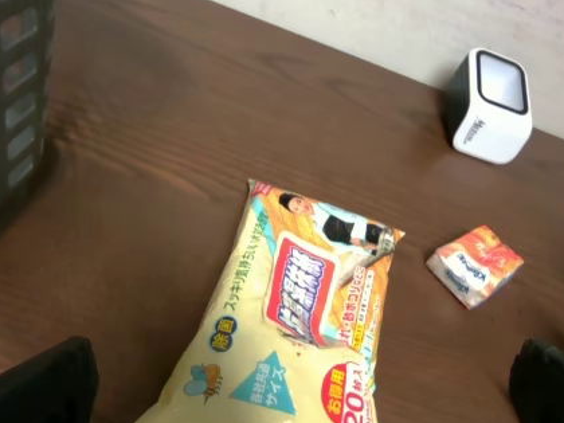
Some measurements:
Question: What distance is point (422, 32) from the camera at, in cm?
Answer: 57.3 cm

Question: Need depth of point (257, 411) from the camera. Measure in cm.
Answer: 20.7 cm

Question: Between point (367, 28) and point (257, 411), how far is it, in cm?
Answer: 51.8 cm

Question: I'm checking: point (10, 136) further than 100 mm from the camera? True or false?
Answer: true

